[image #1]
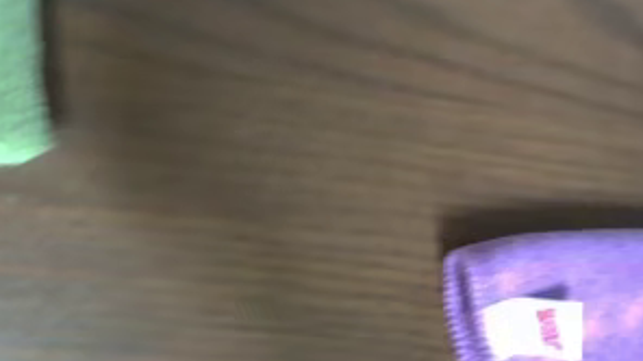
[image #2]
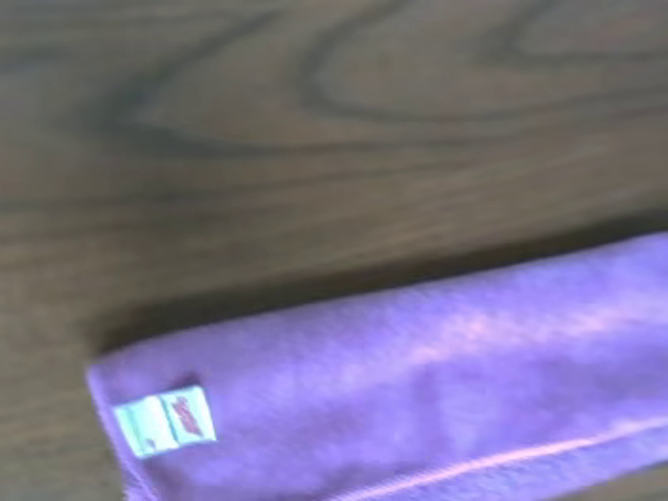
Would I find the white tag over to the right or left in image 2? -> Left.
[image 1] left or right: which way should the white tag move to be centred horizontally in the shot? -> Left.
